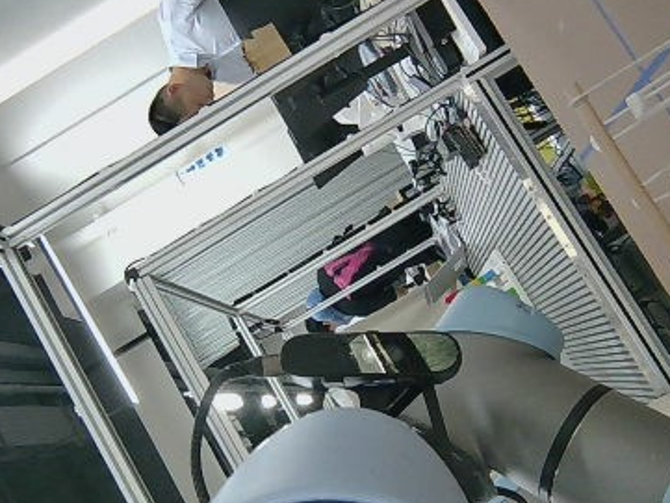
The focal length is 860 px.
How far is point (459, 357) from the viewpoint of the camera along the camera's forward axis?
1.422 feet

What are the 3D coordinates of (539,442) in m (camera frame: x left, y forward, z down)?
(-0.124, 0.513, 0.116)

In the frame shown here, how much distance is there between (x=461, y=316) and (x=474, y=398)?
0.098 metres

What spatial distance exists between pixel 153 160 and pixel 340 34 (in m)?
0.384

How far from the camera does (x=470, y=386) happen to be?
1.773 feet

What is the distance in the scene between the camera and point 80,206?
1.471 metres

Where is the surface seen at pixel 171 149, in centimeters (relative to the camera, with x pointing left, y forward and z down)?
(28.1, 148.5, -17.5)

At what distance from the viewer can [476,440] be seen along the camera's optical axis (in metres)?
0.533

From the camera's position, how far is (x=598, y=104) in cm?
121.8

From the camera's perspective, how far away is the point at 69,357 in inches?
58.71

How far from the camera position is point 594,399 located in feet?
1.696

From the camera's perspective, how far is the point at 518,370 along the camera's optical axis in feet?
1.771

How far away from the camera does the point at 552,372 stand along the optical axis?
540mm

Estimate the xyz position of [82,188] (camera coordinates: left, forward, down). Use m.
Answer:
(0.428, 1.461, -0.106)
